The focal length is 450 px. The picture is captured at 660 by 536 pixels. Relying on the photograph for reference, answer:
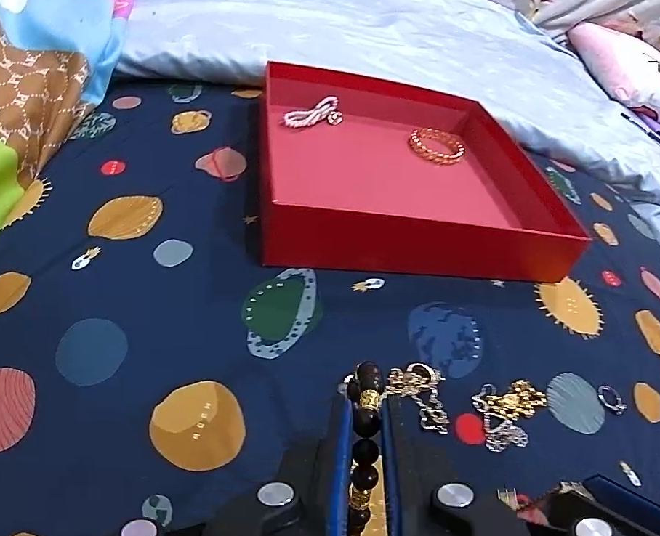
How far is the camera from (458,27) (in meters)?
0.86

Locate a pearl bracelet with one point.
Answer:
(312, 112)

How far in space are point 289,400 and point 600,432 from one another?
202 mm

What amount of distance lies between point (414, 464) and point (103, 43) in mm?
452

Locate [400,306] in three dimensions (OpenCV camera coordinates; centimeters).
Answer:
(4.5, 2.4, 27.9)

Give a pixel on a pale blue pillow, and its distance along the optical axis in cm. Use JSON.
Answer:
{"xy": [365, 17], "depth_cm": 68.7}

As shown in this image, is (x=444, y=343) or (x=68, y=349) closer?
(x=68, y=349)

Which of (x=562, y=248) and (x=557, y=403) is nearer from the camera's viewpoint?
(x=557, y=403)

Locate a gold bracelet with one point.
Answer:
(438, 145)

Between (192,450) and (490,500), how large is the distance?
154 mm

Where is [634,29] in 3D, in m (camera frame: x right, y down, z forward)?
(0.915, -0.760, 0.995)

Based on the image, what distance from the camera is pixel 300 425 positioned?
0.21 metres

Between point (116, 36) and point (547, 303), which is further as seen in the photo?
point (116, 36)

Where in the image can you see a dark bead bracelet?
[365,460]

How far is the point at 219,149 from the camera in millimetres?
363

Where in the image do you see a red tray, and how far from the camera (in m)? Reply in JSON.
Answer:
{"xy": [416, 249], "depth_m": 0.283}

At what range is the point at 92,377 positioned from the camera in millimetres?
198

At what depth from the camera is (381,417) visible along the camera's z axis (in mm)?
108

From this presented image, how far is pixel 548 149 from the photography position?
0.53 metres

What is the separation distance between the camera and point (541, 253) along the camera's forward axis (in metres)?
0.30

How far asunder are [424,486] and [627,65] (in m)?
1.26

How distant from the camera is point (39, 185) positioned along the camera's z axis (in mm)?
290

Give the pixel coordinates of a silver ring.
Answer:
(610, 399)
